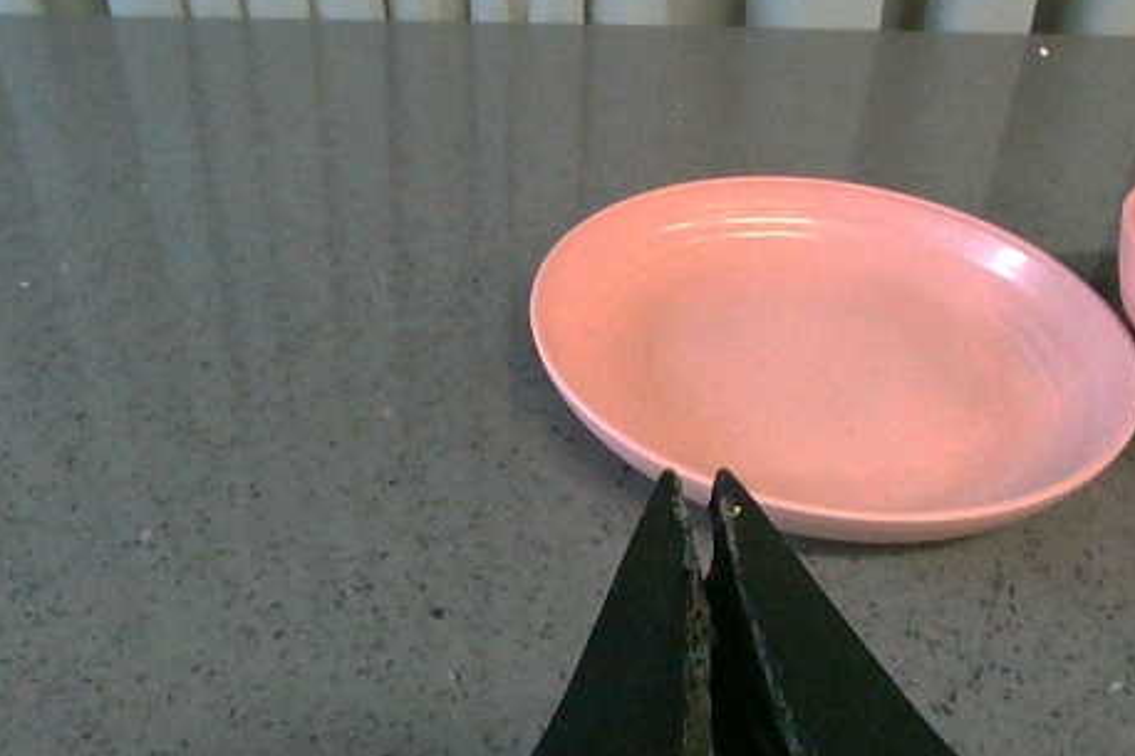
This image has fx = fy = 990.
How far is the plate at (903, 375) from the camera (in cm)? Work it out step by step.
Physical size ≈ 18.4 cm
Edges: (538, 270), (1122, 445)
Size in pixels = √((1122 - 538)² + (445 - 270)²) = 610 px
Depth = focal length · physical size / size in pixels = 990 · 18.4 / 610 = 29.9 cm
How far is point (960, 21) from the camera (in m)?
0.716
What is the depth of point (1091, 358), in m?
0.314
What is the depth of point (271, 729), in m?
0.216
